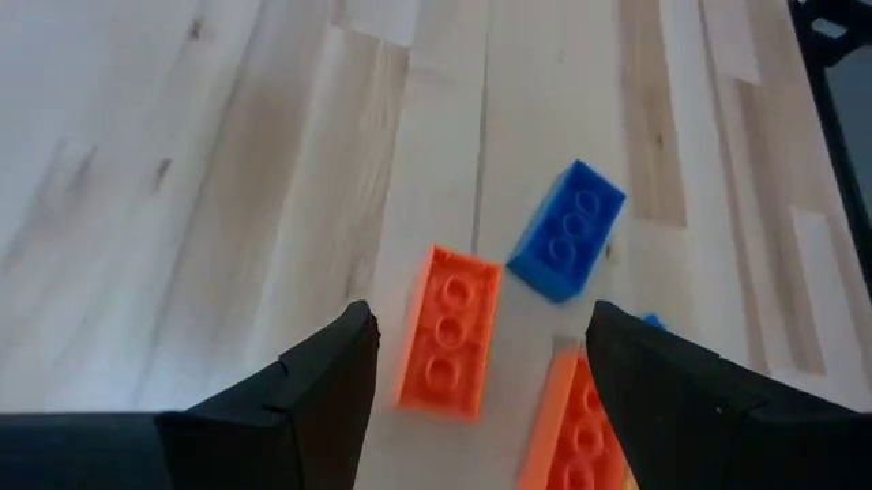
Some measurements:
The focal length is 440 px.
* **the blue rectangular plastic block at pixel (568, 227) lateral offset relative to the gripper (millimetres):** 51 to the right
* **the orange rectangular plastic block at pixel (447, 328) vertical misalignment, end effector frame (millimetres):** 34 down
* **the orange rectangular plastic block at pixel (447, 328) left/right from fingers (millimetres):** 7 to the left
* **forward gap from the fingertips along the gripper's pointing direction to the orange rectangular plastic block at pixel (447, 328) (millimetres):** 57
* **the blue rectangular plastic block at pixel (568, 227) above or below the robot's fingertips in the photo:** above
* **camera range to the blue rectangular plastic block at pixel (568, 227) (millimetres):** 212
